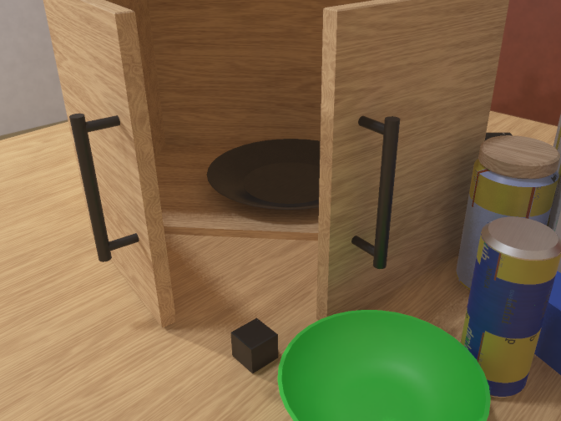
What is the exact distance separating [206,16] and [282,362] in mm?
520

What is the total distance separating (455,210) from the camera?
558 millimetres

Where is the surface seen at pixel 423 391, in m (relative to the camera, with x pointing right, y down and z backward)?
(0.110, 0.139, -0.431)

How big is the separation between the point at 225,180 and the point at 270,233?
0.123 metres

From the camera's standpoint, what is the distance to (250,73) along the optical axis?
0.791 m

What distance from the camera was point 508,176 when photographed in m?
0.473

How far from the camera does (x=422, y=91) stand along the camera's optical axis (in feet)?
1.493

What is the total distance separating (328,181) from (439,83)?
13.0 centimetres

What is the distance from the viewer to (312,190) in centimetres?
71.0

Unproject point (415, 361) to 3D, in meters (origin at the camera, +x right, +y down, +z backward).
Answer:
(0.108, 0.120, -0.448)

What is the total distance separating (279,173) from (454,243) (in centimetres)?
26.4

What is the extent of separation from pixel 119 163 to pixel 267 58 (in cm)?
37.6

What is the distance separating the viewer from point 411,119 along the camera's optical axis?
461 millimetres

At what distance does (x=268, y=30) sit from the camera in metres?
0.760

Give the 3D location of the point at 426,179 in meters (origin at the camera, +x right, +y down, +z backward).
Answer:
(0.132, -0.028, -0.506)

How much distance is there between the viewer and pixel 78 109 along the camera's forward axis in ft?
1.733

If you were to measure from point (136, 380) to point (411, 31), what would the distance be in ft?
1.136

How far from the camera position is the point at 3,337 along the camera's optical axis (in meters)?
0.498
